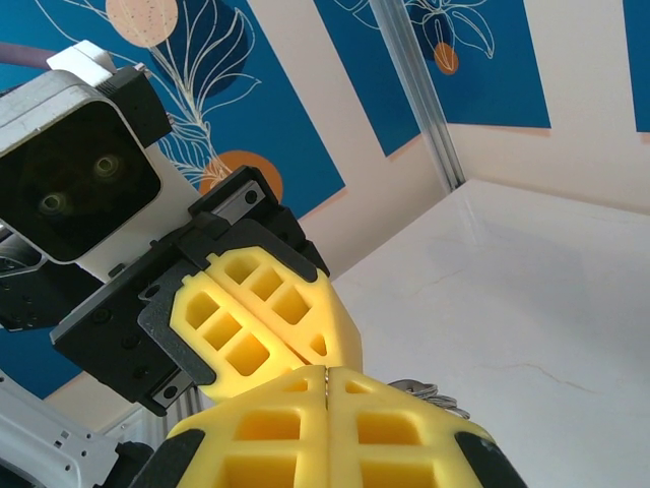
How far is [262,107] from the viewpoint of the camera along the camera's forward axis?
28.22 inches

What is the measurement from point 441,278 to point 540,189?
0.256 meters

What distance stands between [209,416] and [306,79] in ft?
2.439

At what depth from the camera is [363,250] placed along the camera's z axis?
2.925ft

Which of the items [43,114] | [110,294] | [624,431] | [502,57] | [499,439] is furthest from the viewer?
[502,57]

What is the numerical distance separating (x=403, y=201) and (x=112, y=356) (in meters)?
0.807

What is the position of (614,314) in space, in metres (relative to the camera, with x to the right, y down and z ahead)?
(0.344, 0.083, 0.466)

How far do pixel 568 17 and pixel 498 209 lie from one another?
325mm

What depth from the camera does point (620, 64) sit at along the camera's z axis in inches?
18.82

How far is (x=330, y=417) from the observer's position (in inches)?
2.67

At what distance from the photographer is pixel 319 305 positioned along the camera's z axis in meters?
0.123

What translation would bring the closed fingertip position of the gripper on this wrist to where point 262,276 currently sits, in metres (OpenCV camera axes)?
(-0.021, -0.023, 0.038)

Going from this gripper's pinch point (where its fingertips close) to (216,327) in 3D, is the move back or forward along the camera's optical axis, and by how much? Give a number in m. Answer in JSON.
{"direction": "forward", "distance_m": 0.030}

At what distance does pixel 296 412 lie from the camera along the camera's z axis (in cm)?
7.1

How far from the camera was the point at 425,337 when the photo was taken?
580 mm

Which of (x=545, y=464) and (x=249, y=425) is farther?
(x=545, y=464)

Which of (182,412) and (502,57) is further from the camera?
(182,412)

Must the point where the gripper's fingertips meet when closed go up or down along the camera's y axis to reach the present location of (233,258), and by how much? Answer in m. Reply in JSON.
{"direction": "up", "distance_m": 0.029}

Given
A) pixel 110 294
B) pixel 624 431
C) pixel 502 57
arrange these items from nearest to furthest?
1. pixel 110 294
2. pixel 624 431
3. pixel 502 57

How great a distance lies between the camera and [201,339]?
0.121m

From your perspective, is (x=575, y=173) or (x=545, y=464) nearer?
(x=545, y=464)

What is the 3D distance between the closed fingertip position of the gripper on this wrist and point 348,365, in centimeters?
2.3

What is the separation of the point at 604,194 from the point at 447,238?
0.250 m

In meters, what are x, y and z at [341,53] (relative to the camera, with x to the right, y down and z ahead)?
(0.035, -0.357, 0.745)

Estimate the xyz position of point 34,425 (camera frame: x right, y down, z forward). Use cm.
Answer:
(-29.6, 18.6, 40.5)

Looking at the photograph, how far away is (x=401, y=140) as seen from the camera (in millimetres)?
847

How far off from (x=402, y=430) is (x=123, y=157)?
113 millimetres
